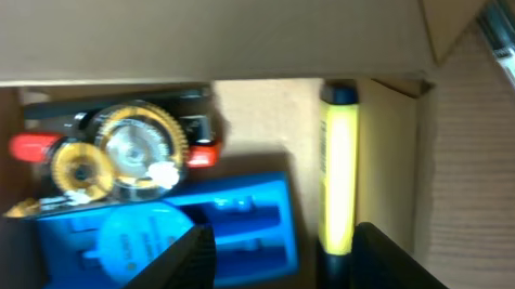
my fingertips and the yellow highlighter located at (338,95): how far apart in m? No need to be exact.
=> ~0.09 metres.
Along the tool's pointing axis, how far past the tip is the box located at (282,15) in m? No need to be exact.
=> ~0.02 metres.
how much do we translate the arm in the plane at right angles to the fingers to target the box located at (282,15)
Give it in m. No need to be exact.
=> 0.00 metres to the right, 0.06 metres up.
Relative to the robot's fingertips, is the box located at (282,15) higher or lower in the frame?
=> Higher.
